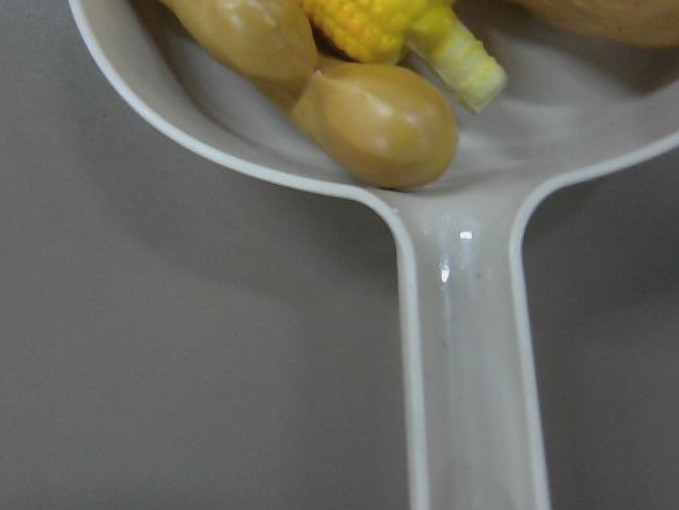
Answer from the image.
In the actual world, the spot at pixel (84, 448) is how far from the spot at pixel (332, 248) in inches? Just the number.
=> 4.7
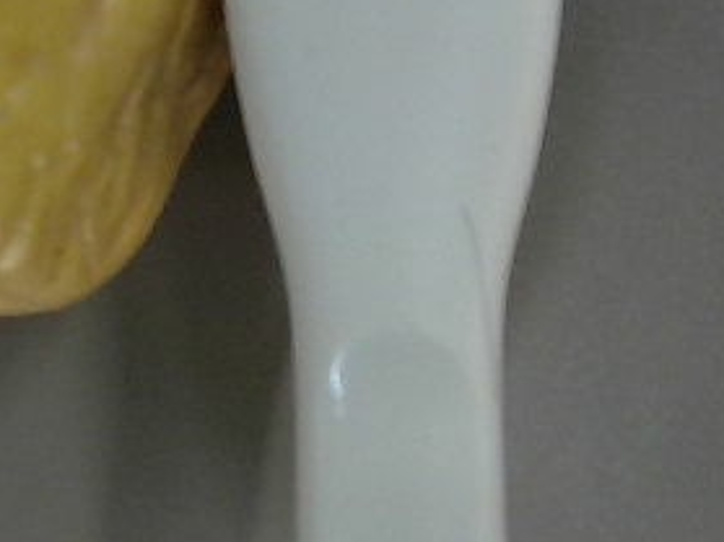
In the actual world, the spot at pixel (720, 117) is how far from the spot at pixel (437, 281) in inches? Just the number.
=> 3.3
